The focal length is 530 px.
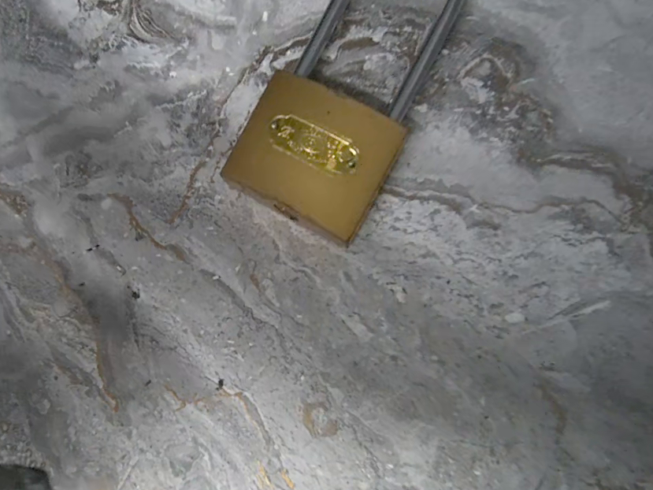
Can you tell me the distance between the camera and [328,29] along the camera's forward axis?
229mm

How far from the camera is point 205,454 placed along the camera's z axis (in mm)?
196

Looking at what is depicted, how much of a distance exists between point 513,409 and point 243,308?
10.4 cm

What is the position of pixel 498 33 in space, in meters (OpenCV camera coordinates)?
(0.062, -0.073, 0.229)

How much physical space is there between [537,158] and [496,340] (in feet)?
0.212

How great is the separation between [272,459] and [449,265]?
0.314ft

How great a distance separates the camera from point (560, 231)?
211 mm

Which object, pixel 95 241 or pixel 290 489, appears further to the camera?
pixel 95 241

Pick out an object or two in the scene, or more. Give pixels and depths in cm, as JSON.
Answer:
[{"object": "brass padlock", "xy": [313, 168], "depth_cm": 20.4}]

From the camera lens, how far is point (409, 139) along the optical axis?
22.2 cm

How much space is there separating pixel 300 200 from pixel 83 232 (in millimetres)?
97

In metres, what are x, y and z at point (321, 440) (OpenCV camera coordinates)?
(-0.003, 0.070, 0.197)

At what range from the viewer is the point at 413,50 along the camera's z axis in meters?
0.230

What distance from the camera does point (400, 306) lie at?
8.16 inches

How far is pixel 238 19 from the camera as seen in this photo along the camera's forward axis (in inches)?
9.31

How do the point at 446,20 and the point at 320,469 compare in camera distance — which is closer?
the point at 320,469

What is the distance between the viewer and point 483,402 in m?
0.199
